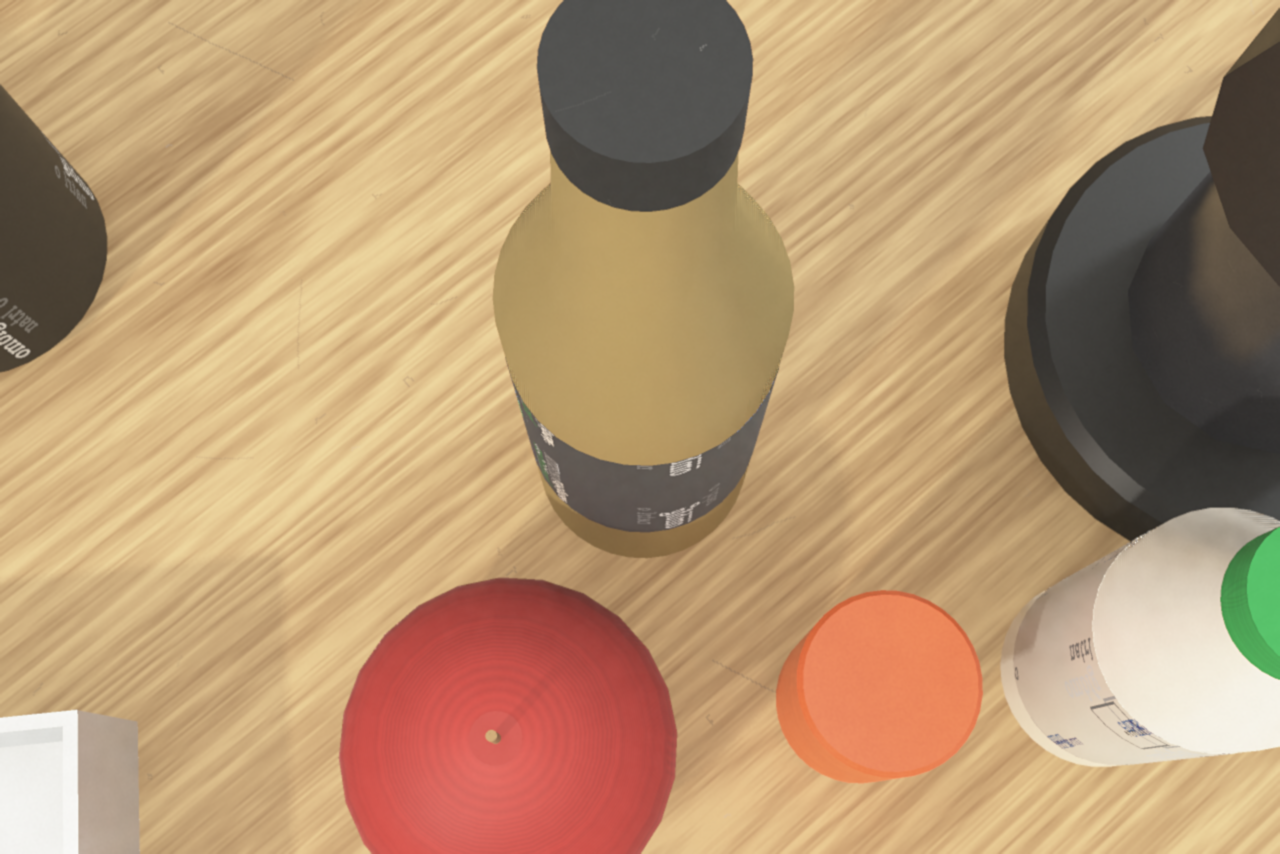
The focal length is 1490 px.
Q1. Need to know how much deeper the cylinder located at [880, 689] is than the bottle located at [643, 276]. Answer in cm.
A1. Approximately 11.0 centimetres.

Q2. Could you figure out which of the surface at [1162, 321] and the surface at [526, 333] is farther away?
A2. It's the surface at [1162, 321].

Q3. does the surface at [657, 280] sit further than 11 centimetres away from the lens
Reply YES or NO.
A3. YES

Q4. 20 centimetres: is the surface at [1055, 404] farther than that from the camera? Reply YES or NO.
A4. YES

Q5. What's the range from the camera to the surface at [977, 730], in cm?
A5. Looks like 41.0 centimetres.

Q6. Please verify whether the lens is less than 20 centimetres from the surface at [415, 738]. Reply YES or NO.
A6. NO

